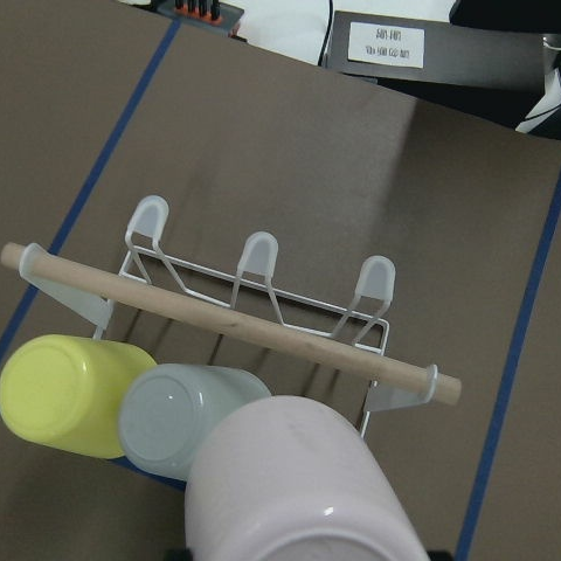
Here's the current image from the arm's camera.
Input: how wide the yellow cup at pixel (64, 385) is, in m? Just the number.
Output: 0.065
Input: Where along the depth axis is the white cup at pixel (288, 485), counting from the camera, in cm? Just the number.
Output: 13.4
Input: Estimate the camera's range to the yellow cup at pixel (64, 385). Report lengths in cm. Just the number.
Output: 28.3
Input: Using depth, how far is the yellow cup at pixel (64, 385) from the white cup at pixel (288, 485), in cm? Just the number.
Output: 18.5
